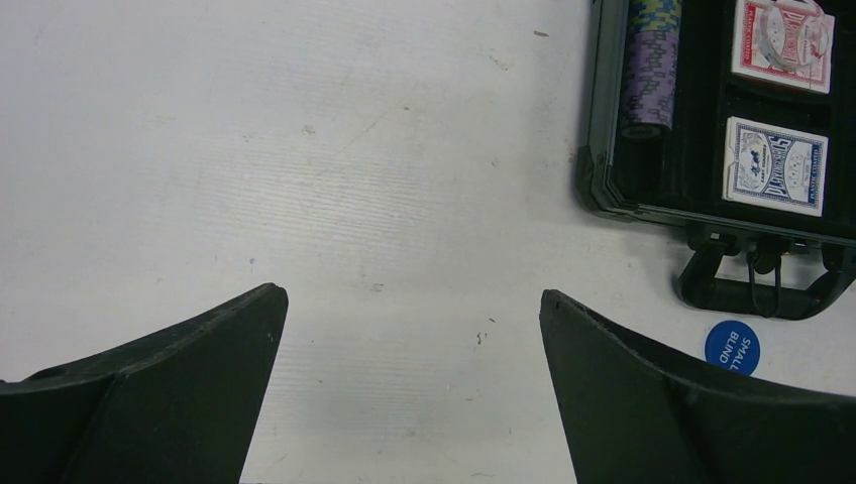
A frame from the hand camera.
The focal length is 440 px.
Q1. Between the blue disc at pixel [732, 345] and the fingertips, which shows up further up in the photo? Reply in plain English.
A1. The fingertips are further up in the photo.

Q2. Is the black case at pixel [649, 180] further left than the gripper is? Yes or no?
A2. no

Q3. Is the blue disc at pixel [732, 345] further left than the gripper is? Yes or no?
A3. no

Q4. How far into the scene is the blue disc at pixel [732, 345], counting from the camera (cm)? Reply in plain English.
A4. The blue disc at pixel [732, 345] has a depth from the camera of 35.1 cm.

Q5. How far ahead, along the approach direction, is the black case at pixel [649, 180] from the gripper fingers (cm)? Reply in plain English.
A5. Along the tool axis, the black case at pixel [649, 180] sits beyond the tool tip by 16.4 cm.

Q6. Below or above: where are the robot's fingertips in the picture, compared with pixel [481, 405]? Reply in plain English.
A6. In the picture, the robot's fingertips are above pixel [481, 405].

